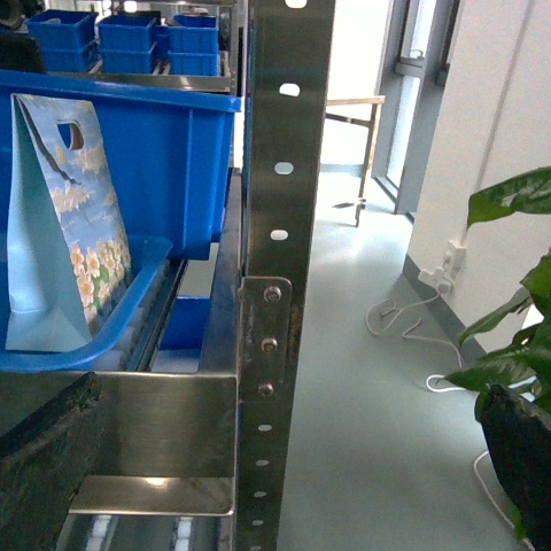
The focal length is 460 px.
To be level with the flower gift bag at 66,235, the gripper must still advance 16.6 centimetres.
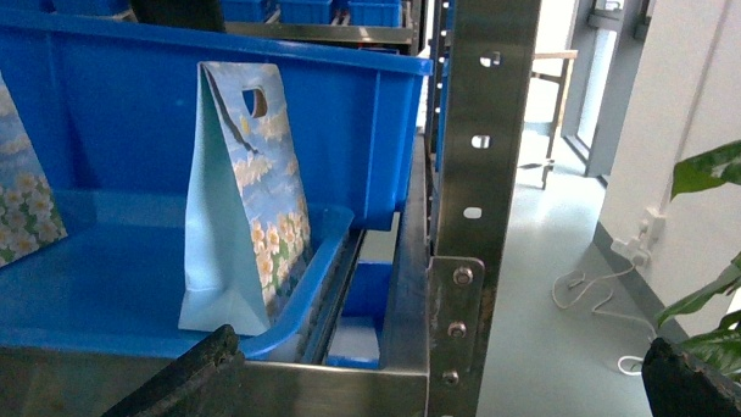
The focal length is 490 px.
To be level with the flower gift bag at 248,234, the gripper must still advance 14.9 centimetres.
